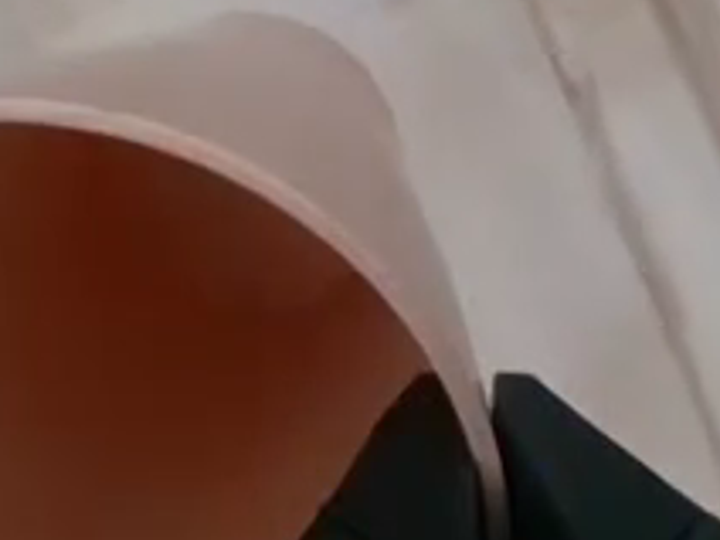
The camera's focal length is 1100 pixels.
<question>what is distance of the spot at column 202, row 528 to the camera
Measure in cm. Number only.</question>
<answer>14.8</answer>
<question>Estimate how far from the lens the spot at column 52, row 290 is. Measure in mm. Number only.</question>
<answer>158</answer>
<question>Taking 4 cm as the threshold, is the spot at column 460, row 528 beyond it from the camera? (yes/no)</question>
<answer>Yes.</answer>
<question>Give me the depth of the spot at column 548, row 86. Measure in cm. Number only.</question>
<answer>47.3</answer>
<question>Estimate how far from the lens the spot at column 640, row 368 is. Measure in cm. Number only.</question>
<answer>44.2</answer>
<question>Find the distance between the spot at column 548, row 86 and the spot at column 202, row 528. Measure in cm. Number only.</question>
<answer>35.9</answer>
